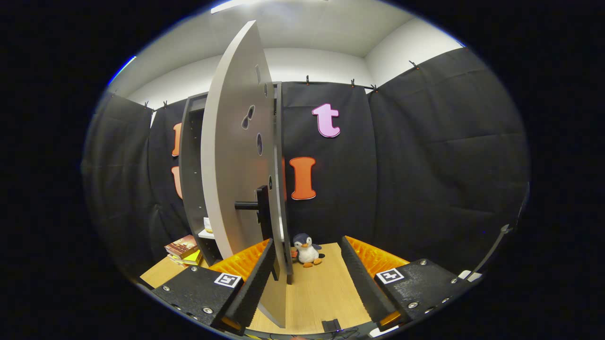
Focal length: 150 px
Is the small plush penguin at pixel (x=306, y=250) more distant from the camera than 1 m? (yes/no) No.
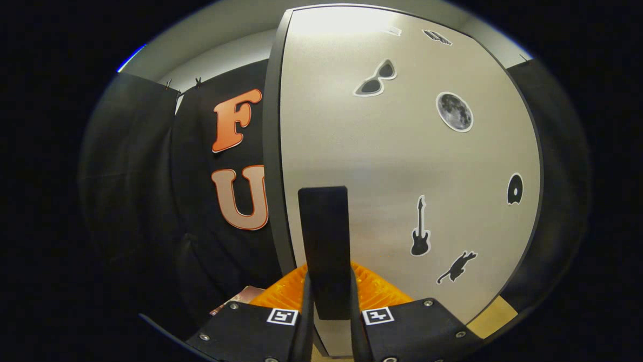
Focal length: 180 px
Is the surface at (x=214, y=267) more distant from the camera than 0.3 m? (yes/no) Yes.
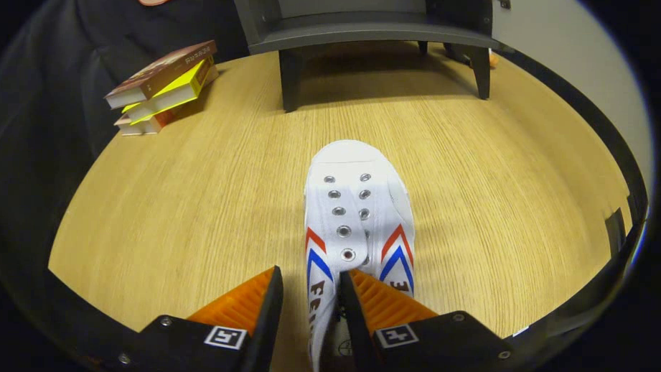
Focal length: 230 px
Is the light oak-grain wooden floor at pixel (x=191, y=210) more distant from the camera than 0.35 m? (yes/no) No.
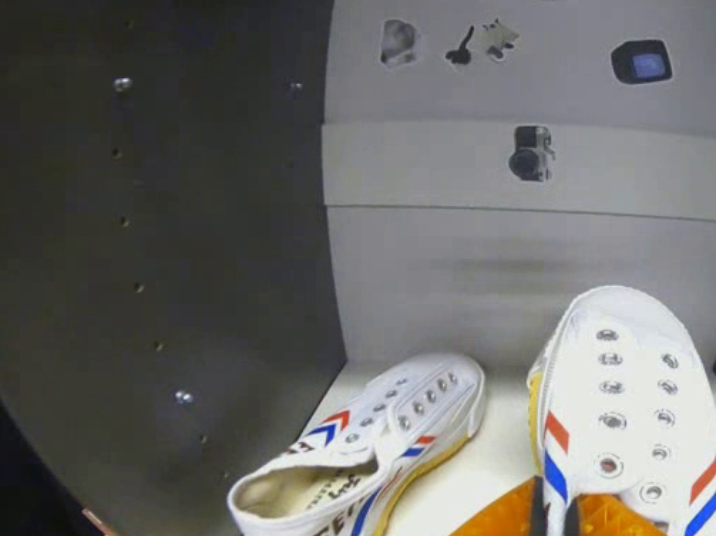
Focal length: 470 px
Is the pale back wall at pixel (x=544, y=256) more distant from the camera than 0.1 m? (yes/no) Yes.
